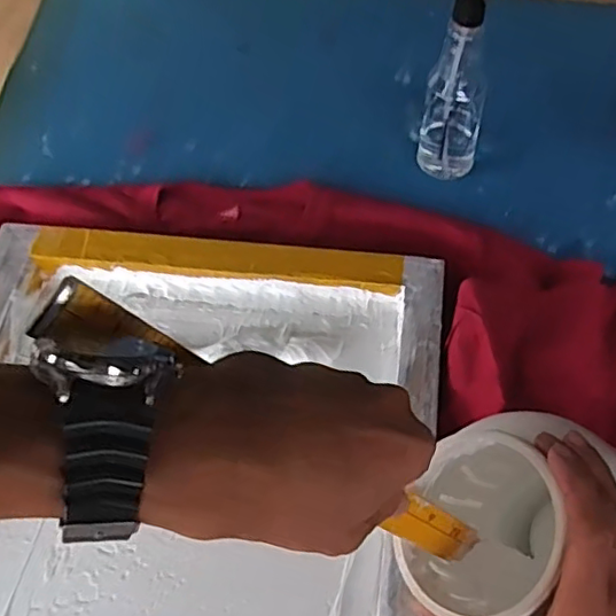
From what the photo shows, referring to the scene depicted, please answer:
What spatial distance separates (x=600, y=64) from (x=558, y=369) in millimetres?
505

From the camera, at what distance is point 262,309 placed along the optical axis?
0.707 metres

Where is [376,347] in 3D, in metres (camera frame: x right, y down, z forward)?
(0.072, 0.041, 0.665)

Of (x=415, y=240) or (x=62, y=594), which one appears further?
(x=415, y=240)

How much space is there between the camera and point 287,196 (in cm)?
77.0

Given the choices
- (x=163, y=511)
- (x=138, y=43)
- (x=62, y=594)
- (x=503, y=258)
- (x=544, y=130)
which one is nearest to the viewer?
(x=163, y=511)

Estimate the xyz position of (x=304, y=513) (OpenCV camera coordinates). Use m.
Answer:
(-0.001, 0.077, 0.237)

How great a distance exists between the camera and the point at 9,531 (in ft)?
1.920

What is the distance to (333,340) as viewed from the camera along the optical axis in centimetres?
67.8

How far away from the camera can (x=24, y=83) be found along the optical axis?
926 mm

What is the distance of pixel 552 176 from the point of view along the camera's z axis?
788mm

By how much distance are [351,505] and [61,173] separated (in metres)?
0.695

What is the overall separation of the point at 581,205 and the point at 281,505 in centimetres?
66.0

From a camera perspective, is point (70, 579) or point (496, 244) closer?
point (70, 579)

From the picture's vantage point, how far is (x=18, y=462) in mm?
190

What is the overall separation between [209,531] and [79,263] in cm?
55.4

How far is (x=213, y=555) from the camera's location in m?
0.562

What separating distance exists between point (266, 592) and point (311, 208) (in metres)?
0.419

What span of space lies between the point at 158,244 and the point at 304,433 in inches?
20.33

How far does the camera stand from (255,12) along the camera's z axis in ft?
3.271

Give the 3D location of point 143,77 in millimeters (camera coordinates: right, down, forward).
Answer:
(-199, -282, 904)

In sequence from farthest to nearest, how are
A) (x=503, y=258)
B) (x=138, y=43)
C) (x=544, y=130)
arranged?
(x=138, y=43) > (x=544, y=130) > (x=503, y=258)
